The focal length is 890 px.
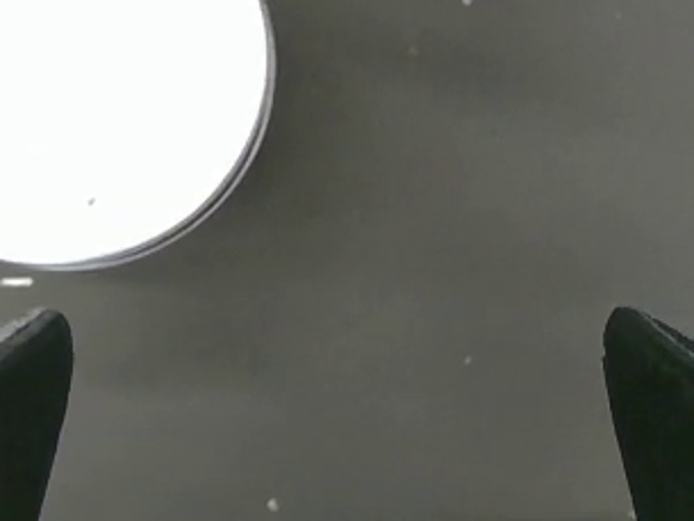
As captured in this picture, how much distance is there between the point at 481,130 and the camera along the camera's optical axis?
24.9 cm

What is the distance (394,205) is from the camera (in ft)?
0.81

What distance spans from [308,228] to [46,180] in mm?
88

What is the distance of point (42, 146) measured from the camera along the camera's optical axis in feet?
0.55

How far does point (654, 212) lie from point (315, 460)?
0.12m

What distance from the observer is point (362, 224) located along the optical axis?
0.805ft

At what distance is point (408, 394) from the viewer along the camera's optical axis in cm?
24.9

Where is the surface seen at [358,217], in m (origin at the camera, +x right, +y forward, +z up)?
(0.003, 0.245, 0.012)

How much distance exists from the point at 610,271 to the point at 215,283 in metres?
0.11

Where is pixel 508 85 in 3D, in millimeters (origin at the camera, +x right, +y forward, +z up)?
(46, 250, 50)

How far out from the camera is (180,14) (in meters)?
0.17

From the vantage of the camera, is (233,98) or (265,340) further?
(265,340)

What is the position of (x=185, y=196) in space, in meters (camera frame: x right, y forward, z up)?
(-0.031, 0.172, 0.012)

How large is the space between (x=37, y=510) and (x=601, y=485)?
0.17 m

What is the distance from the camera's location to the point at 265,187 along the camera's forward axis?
24.1 cm

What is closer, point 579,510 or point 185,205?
point 185,205

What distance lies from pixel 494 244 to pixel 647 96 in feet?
0.21

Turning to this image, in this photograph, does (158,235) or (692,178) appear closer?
(158,235)

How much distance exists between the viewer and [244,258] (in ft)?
0.79

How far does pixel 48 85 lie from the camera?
0.17 metres

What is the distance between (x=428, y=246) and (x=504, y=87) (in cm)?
5.0
